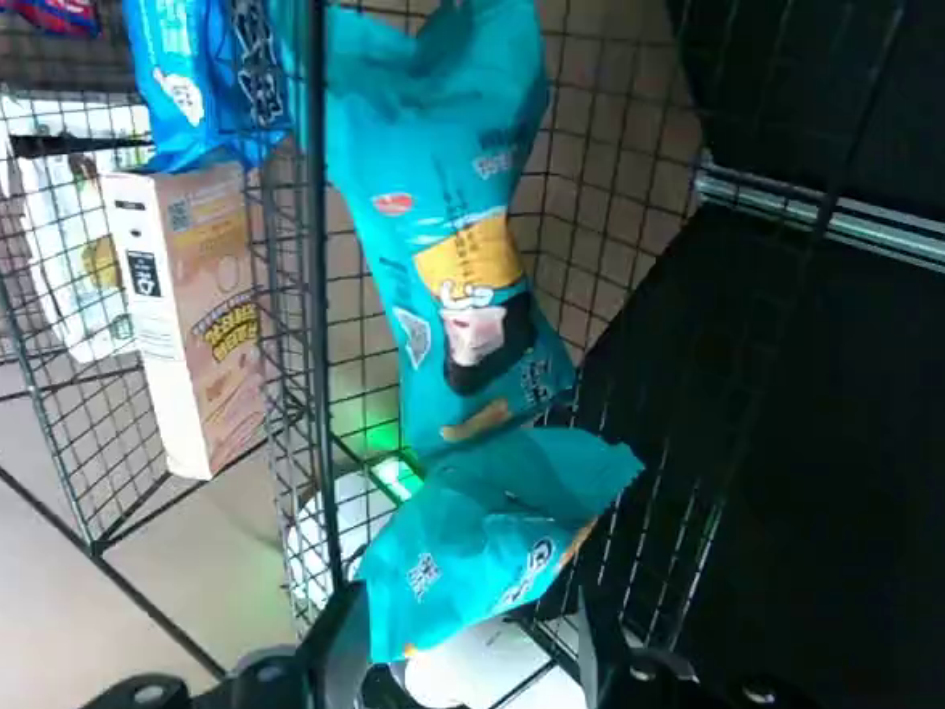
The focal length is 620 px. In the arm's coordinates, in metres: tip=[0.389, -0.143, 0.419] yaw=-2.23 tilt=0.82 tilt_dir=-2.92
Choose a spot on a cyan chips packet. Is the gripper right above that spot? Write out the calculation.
Cyan chips packet: pixel (486, 532)
Where the gripper would land: (198, 307)
Error right in the picture ≈ 0.011 m
Error up in the picture ≈ 0.010 m (measured parallel to the ground, though from here the point appears below the landing spot)
Picture right, in the arm's axes = (cos(yaw), sin(yaw)) = (cos(-2.23), sin(-2.23)) = (-0.612, -0.790)
Picture up, in the arm's axes = (-sin(yaw), cos(yaw)) = (0.790, -0.612)
Move = error right × picture right + error up × picture up = 0.011 × (-0.612, -0.790) + 0.010 × (0.790, -0.612) = (0.001, -0.015) m
Goal = tip + move = (0.389, -0.143) + (0.001, -0.015) = (0.390, -0.158) m
Distance to move = √(0.001² + (-0.015)²) = 0.015 m
Lined up (within 0.02 m)? 0.015 < 0.02, so yes
